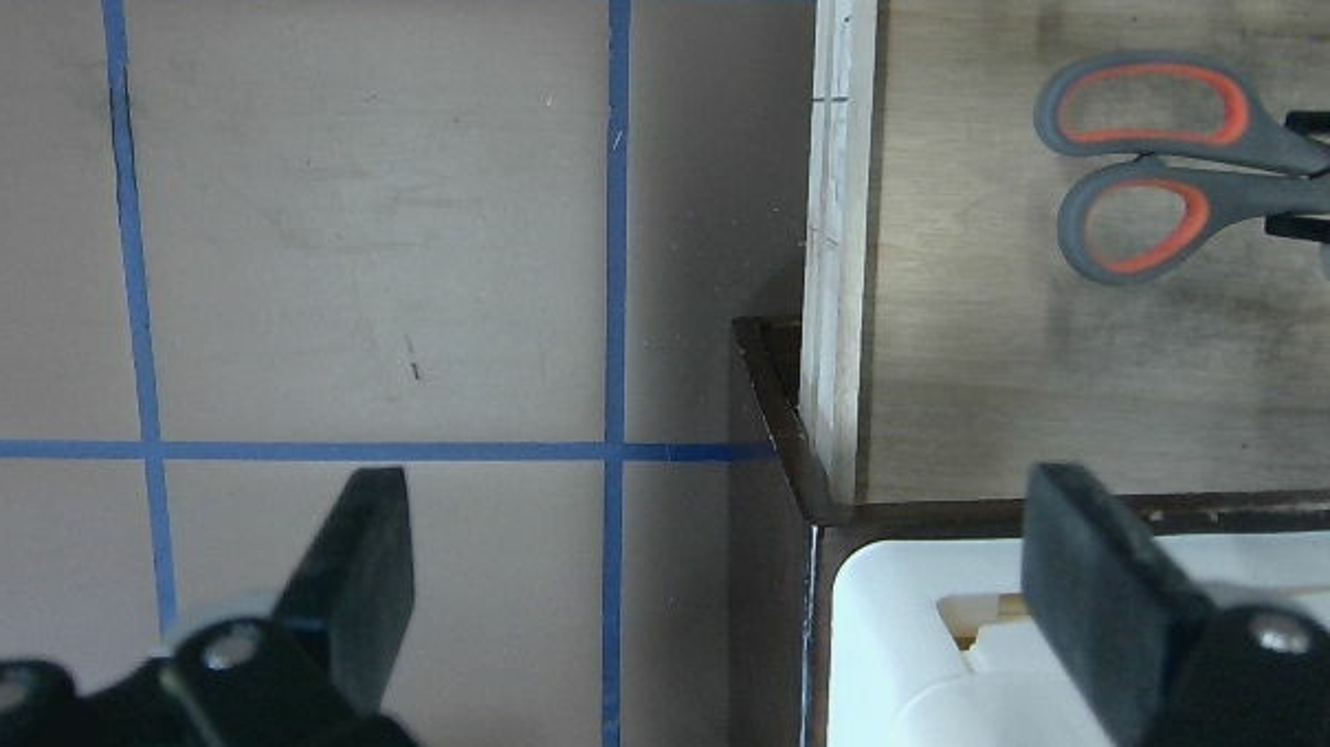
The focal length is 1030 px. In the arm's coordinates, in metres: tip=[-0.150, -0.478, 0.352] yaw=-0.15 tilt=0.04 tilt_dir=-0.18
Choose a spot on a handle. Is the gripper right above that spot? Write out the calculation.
Handle: pixel (1249, 139)
Where the gripper would land: (656, 157)
Offset right in the image ≈ 0.221 m
Offset up in the image ≈ 0.019 m
Image right, in the arm's axes = (cos(yaw), sin(yaw)) = (cos(-0.15), sin(-0.15)) = (0.989, -0.149)
Image up, in the arm's axes = (-sin(yaw), cos(yaw)) = (0.149, 0.989)
Move = offset right × image right + offset up × image up = 0.221 × (0.989, -0.149) + 0.019 × (0.149, 0.989) = (0.221, -0.014) m
Goal = tip + move = (-0.150, -0.478) + (0.221, -0.014) = (0.071, -0.492) m
Length of the move = √(0.221² + (-0.014)²) = 0.221 m
Lined up (within 0.02 m)? 0.221 ≥ 0.02, so no
